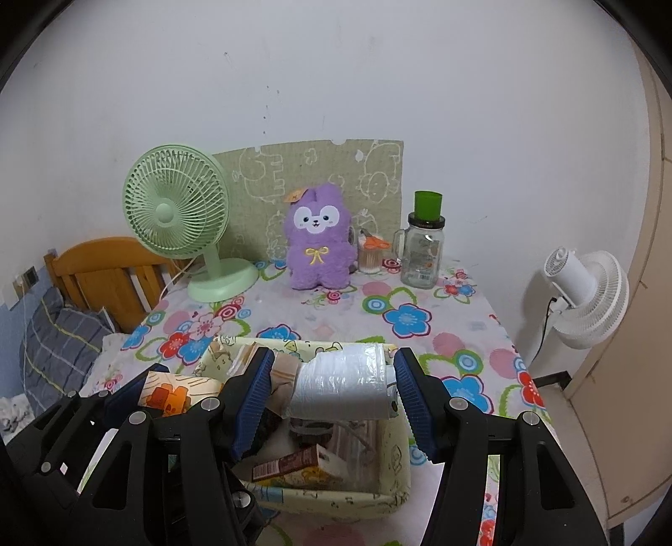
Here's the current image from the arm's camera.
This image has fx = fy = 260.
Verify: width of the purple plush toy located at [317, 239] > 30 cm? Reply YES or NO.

NO.

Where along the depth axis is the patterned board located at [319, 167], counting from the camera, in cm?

53 cm.

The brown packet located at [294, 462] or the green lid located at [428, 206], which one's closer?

The brown packet.

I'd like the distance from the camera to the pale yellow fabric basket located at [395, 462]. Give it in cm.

15 cm.

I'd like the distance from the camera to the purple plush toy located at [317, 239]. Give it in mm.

491 mm.

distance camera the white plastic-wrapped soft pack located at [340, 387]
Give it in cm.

11 cm.

